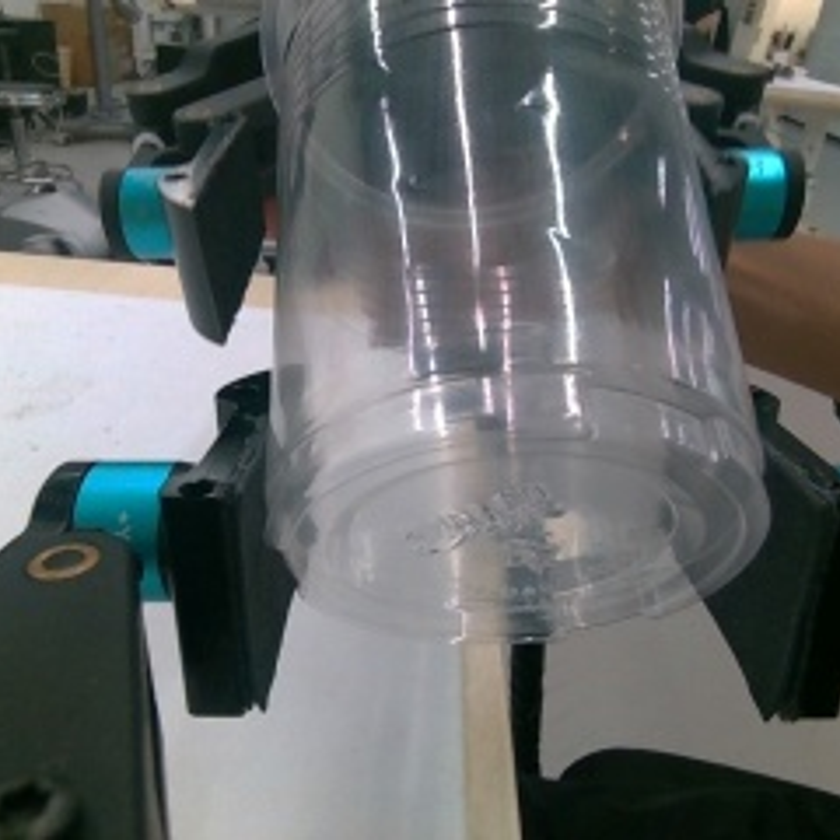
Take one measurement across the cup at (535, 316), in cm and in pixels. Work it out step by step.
Real span ≈ 5.2 cm
Opposite edges: (276, 319), (728, 315)
Apparent span = √((728 − 276)² + (319 − 315)²) = 452 px
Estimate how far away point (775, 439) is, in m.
0.090
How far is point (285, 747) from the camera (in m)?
0.232
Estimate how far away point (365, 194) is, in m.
0.085
